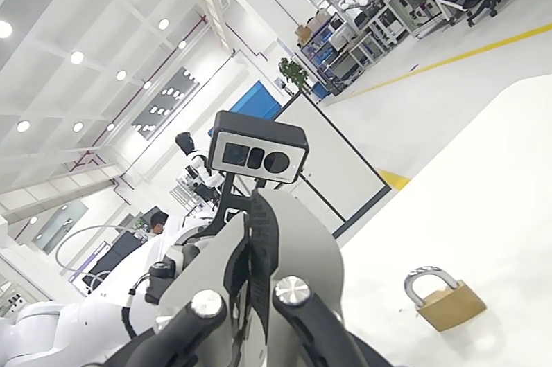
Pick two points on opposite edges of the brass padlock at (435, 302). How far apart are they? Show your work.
Actual span ≈ 4.2 cm
Edges: (422, 316), (458, 280)
Span in the image = √((458 - 422)² + (316 - 280)²) = 51 px
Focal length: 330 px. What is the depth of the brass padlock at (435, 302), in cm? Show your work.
Depth = focal length · actual span / span in the image = 330 · 4.2 / 51 = 27.2 cm
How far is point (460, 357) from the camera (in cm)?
24.7
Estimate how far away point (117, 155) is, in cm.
581.4
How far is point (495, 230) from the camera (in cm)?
30.4
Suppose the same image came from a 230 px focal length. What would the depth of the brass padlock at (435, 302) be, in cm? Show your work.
Depth = focal length · actual span / span in the image = 230 · 4.2 / 51 = 18.9 cm
